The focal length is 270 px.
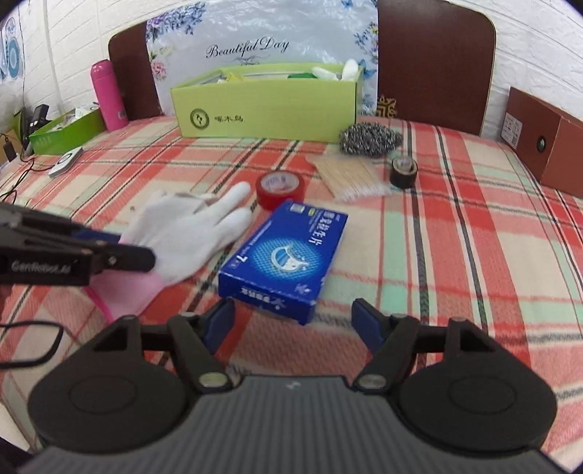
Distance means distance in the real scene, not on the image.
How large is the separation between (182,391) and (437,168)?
0.34 m

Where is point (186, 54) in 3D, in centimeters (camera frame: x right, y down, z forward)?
(-22.0, -37.8, 44.0)

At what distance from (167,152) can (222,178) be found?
0.15 metres

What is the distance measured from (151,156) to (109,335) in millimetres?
372

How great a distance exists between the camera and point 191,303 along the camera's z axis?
0.18m

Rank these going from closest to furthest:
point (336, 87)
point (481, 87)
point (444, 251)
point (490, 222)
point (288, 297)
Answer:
point (288, 297), point (444, 251), point (490, 222), point (336, 87), point (481, 87)

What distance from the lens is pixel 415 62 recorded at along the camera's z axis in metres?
0.35

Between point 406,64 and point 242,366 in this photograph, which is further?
point 406,64

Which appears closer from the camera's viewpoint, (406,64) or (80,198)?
(80,198)

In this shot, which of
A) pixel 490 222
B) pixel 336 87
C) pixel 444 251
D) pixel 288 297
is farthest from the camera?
pixel 336 87

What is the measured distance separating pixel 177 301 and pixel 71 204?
0.939 feet

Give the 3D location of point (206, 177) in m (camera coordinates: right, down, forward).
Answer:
(-0.101, -0.070, 0.304)

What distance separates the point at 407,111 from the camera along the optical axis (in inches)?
16.44

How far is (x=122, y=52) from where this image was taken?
1.507 feet

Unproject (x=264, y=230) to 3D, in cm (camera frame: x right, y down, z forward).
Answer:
(-1.7, -0.4, 17.2)

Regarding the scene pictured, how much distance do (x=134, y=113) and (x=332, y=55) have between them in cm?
52.2

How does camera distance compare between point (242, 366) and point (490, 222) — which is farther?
point (490, 222)

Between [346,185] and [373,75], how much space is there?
0.27 meters

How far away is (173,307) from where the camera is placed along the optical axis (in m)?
0.18

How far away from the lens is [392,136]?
0.29m

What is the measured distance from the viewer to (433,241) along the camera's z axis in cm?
21.3

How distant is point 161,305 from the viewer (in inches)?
6.99

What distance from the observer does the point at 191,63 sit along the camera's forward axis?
45.3cm
